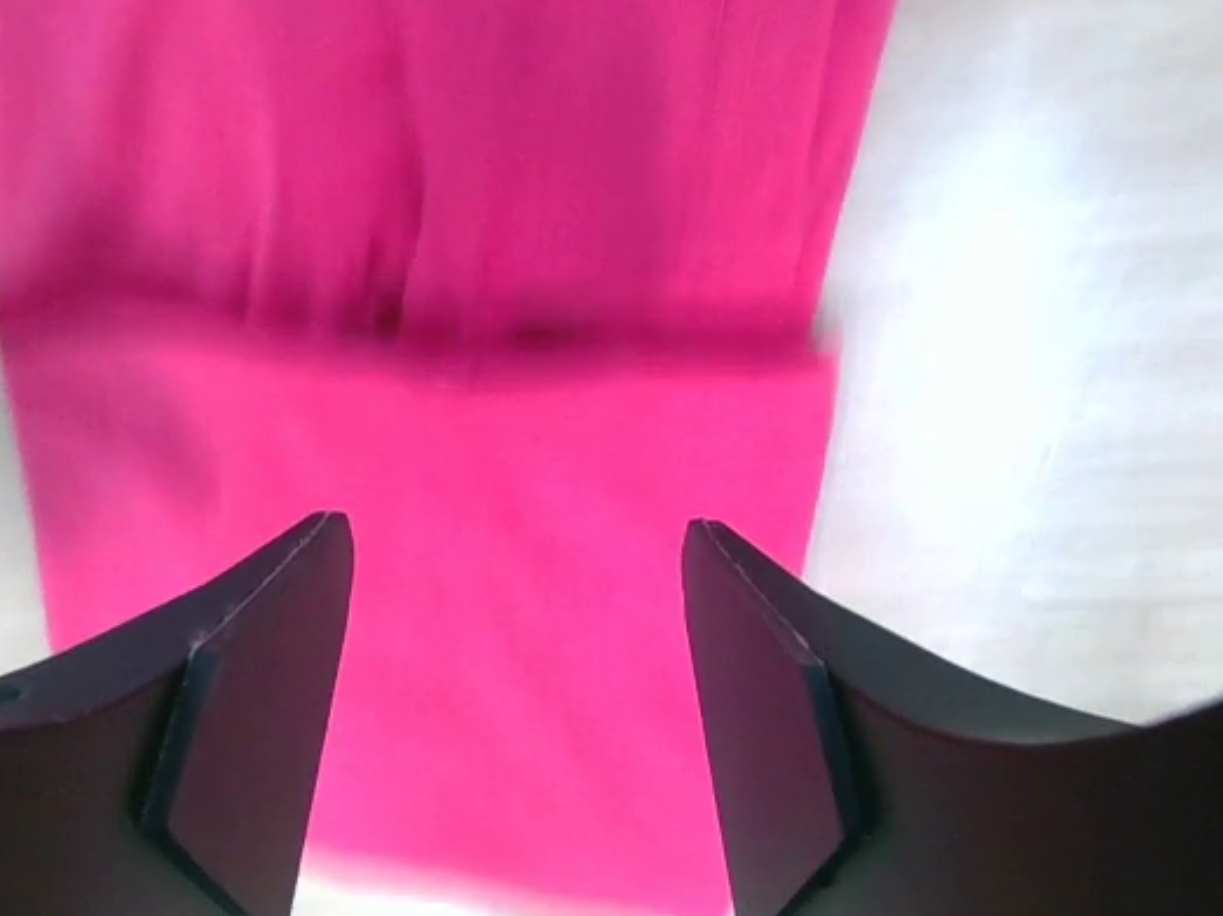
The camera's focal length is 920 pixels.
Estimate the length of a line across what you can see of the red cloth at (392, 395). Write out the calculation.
Real span ≈ 21.6 cm
Endpoints: (10, 395), (830, 395)
Span in pixels = 830 - 10 = 820 px
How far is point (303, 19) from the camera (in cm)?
19.4
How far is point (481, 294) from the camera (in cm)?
21.4
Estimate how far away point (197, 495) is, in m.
0.240
